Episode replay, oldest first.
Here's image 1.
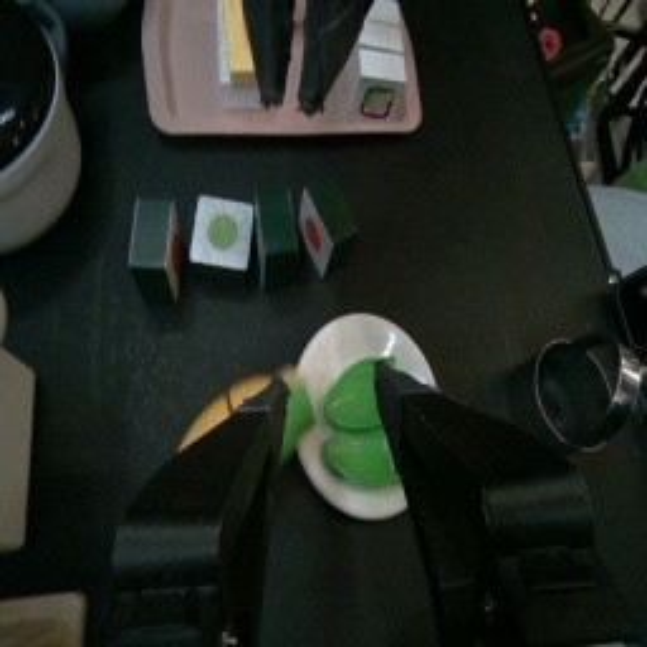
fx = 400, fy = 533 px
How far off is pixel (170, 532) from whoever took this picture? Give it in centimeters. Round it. 7 cm.
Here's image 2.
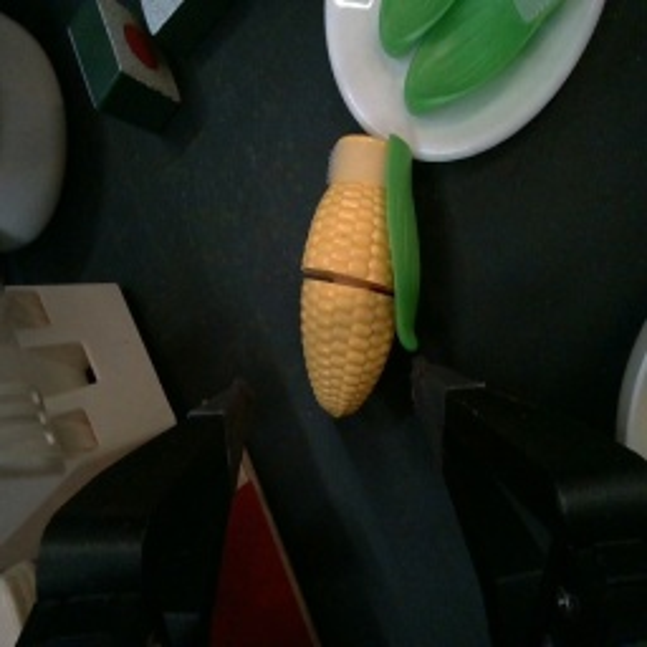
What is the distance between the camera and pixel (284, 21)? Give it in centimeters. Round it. 19 cm.
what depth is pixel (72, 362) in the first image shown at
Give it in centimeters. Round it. 25 cm.
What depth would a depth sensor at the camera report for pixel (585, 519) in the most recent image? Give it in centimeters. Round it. 7 cm.
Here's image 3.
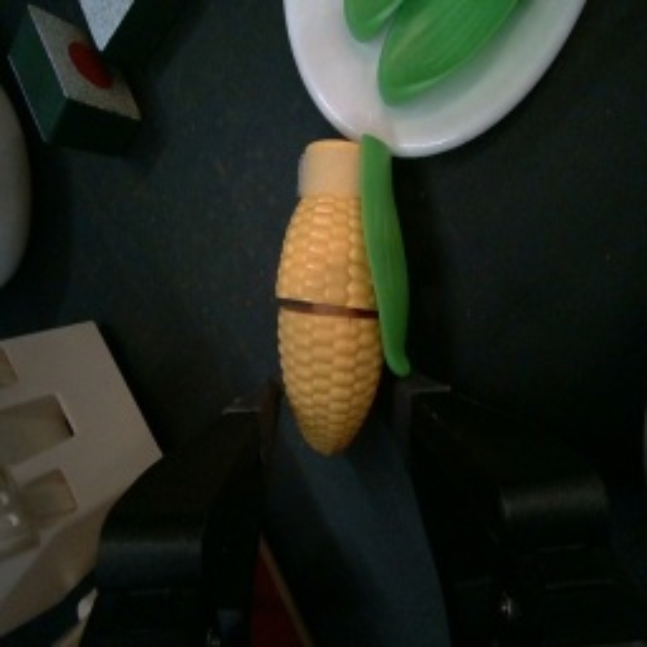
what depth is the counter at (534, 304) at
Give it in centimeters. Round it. 13 cm.
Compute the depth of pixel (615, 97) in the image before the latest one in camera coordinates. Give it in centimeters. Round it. 14 cm.
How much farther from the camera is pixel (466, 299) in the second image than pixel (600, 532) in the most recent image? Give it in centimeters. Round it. 9 cm.
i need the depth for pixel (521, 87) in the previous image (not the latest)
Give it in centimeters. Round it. 14 cm.
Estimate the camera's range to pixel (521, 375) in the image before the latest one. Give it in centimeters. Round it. 15 cm.
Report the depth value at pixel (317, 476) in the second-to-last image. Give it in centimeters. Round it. 19 cm.
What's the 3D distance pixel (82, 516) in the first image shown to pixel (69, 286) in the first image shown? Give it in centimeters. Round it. 11 cm.
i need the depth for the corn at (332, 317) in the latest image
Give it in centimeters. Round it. 13 cm.
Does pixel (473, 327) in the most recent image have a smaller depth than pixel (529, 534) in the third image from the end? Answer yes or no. No.
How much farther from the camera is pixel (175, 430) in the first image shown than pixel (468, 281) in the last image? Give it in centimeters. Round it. 10 cm.
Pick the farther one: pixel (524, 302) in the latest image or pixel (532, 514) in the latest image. Pixel (524, 302) in the latest image.
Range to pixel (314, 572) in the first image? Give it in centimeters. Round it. 24 cm.
